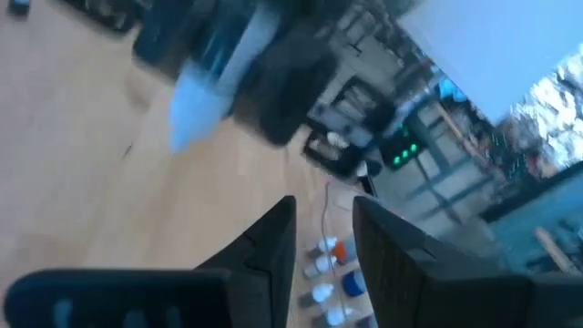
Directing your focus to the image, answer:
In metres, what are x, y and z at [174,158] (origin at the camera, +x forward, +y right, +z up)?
(0.375, -0.148, 0.008)

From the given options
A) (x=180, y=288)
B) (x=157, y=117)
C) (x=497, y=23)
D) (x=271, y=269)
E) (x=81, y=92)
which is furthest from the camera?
(x=497, y=23)

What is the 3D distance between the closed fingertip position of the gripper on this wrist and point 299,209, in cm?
37.8

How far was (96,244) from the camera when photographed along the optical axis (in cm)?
25.6

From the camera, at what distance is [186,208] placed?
0.341 m

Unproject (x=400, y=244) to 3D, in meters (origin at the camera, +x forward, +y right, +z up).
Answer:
(0.069, 0.025, -0.019)

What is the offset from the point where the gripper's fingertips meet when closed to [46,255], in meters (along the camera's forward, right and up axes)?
(0.119, -0.201, -0.053)

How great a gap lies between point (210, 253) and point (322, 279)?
0.175m

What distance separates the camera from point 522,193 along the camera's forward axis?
84.15 inches

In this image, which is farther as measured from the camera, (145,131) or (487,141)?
(487,141)

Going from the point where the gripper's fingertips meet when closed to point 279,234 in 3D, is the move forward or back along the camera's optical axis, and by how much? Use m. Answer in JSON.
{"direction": "back", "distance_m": 0.035}

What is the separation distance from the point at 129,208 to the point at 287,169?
286mm

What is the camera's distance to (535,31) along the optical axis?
0.429 metres

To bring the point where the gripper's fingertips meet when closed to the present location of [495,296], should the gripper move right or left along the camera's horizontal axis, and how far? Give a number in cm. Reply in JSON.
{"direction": "right", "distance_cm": 1.8}

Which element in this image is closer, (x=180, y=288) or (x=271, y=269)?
(x=180, y=288)

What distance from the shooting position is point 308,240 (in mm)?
451

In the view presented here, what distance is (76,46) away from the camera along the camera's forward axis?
37.6 cm

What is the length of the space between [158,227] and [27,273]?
4.19 inches

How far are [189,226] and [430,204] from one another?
259.7 centimetres

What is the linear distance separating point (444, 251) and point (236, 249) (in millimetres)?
46

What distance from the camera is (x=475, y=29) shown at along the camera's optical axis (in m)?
0.450

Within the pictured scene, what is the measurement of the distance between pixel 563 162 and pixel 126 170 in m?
2.733

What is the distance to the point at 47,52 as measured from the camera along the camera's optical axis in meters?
0.341

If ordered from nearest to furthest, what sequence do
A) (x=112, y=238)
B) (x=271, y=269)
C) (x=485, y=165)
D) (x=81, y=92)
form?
(x=271, y=269) → (x=112, y=238) → (x=81, y=92) → (x=485, y=165)

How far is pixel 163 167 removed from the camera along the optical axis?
1.161 ft

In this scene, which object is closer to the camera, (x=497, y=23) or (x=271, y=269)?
(x=271, y=269)

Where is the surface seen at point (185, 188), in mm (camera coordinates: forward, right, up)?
(357, -127, -29)
